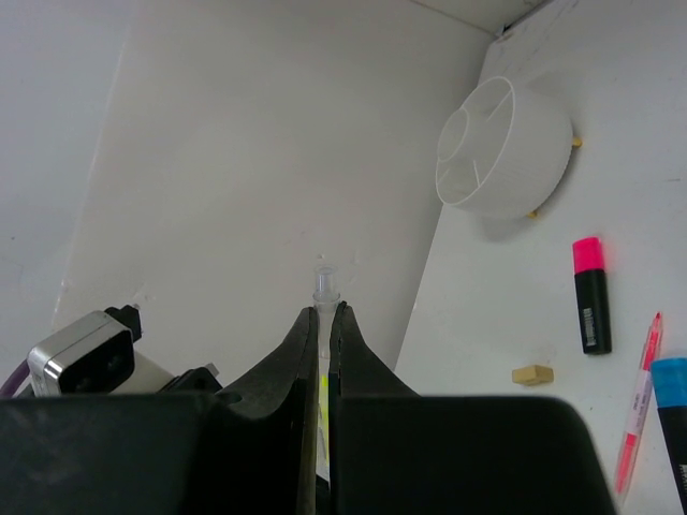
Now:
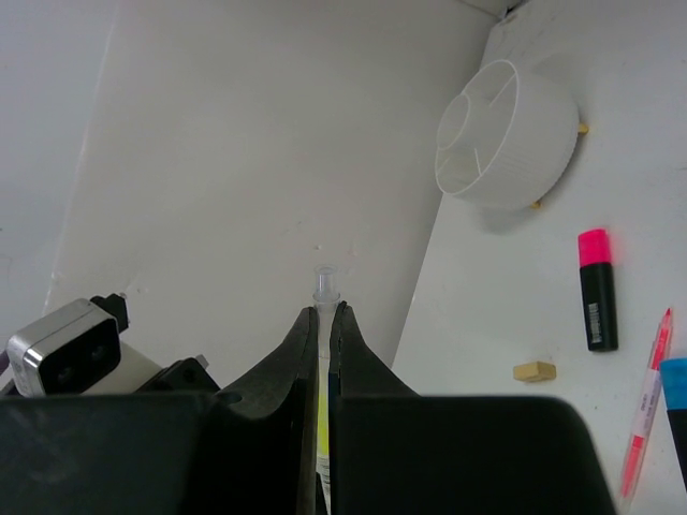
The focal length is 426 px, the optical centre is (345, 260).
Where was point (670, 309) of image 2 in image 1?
[659, 313]
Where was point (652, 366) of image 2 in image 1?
[643, 367]
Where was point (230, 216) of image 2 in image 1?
[236, 225]
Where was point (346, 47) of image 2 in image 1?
[349, 63]
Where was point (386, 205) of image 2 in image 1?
[388, 215]
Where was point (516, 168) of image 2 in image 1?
[513, 180]
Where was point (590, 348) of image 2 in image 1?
[586, 351]
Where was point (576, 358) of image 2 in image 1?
[573, 361]
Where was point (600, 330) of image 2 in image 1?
[595, 334]
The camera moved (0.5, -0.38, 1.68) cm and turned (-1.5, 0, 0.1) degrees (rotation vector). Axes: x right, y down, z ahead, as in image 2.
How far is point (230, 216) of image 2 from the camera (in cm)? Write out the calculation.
Same point in image 1: (236, 225)
Lens distortion: small
Corrected for the turn = (236, 225) rotated by (1.5, 0, -0.1) degrees = (236, 214)
Parallax in x = 236 − 230 = 6 px, too small to triangulate
Depth by eye ≈ 66.7 cm
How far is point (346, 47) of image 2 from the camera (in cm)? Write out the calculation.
Same point in image 1: (349, 63)
Lens distortion: small
Corrected for the turn = (349, 63) rotated by (1.5, 0, -0.1) degrees = (349, 49)
Parallax in x = 349 − 346 = 3 px, too small to triangulate
Depth by eye ≈ 67.3 cm
